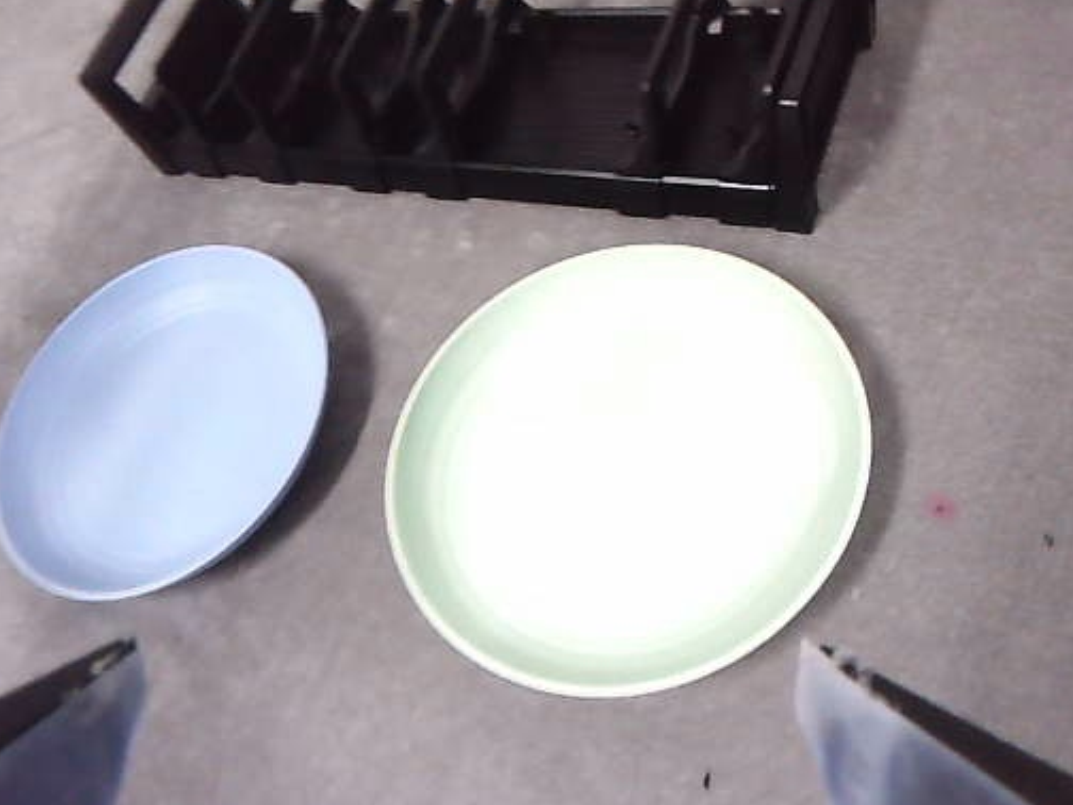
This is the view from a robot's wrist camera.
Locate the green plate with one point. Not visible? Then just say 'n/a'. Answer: 631,463
